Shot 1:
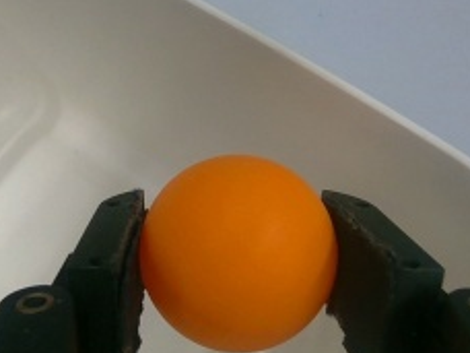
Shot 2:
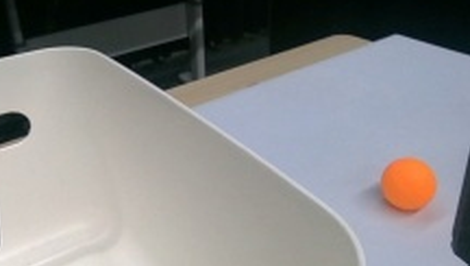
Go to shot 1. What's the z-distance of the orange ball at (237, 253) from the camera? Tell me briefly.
7.4 centimetres or so.
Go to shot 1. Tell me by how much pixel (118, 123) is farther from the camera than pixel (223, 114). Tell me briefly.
By about 8.6 centimetres.
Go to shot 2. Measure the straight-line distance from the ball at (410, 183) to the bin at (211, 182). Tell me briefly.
Around 20.9 centimetres, point to point.
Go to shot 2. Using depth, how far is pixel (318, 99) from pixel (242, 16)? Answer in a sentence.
It's about 212.6 centimetres.
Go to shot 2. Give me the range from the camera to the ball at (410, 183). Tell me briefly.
About 37.6 centimetres.
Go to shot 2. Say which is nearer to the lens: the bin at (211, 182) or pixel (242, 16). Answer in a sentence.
It looks like the bin at (211, 182) is nearer.
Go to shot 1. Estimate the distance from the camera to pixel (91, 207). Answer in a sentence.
Its depth is about 25.0 centimetres.
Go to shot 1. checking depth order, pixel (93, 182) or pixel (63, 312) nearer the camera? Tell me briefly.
pixel (63, 312)
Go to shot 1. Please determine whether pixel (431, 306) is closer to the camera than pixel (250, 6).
yes
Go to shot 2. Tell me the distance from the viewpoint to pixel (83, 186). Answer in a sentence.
It's about 34.6 centimetres away.
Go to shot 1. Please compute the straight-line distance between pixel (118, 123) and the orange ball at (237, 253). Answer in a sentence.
I get 18.3 centimetres.
